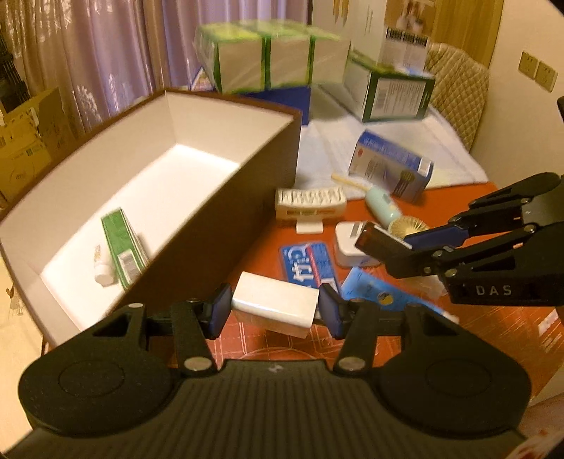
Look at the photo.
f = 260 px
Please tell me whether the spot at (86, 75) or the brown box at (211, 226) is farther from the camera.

The spot at (86, 75)

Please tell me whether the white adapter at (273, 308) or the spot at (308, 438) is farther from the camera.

The white adapter at (273, 308)

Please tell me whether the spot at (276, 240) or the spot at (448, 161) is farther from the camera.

The spot at (448, 161)

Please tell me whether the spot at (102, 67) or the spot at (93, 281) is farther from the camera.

The spot at (102, 67)

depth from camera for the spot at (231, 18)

Approximately 104.7 centimetres

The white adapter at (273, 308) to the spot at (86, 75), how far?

Approximately 169.7 centimetres

